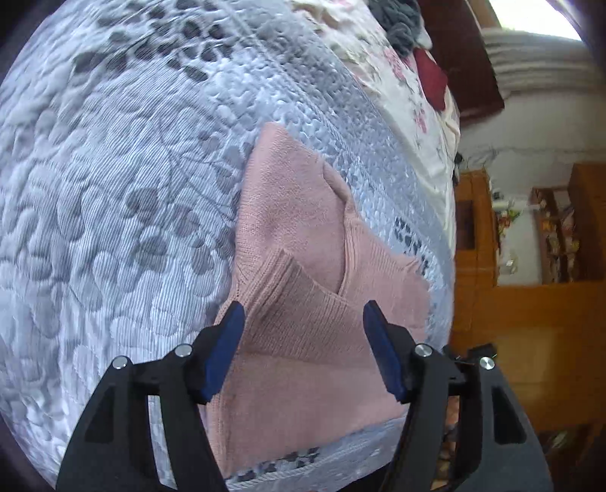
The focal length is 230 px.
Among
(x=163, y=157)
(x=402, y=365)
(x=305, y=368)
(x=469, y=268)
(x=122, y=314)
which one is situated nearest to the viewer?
(x=402, y=365)

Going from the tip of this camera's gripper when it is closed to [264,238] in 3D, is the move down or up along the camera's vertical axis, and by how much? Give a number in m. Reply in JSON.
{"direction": "up", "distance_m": 0.043}

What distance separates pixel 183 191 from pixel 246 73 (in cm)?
15.5

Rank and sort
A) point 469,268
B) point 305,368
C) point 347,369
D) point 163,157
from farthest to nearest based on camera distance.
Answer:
point 469,268, point 347,369, point 305,368, point 163,157

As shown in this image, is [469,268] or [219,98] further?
[469,268]

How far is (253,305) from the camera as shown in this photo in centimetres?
15.5

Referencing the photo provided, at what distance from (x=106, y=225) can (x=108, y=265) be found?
0.024 metres

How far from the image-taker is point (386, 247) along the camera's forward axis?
0.361 metres

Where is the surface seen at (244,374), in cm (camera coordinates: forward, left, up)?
(16.0, 4.8, -9.9)

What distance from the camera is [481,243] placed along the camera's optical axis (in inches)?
61.83

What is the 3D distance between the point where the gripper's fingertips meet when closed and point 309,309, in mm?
74

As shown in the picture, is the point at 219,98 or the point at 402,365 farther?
the point at 219,98

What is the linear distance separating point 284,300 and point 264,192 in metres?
0.094

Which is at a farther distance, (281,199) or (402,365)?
(281,199)

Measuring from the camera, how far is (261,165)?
198mm

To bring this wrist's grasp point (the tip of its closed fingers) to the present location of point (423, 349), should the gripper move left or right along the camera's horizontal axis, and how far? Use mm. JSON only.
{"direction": "right", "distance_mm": 46}

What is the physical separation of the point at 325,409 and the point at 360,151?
1.332ft

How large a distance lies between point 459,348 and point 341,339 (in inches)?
67.43

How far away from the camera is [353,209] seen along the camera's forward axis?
28.6 centimetres

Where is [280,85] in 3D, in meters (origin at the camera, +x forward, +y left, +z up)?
(0.231, 0.030, 0.197)

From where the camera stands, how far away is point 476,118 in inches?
48.38

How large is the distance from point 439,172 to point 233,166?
0.823 m

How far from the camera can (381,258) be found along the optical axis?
337 millimetres

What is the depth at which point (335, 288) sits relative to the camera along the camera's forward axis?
0.260 m

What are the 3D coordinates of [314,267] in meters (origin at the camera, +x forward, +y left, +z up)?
(0.236, -0.011, -0.019)

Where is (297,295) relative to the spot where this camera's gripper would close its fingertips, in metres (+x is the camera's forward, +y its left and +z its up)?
(0.055, 0.005, -0.003)

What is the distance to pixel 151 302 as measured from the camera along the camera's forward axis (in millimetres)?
123
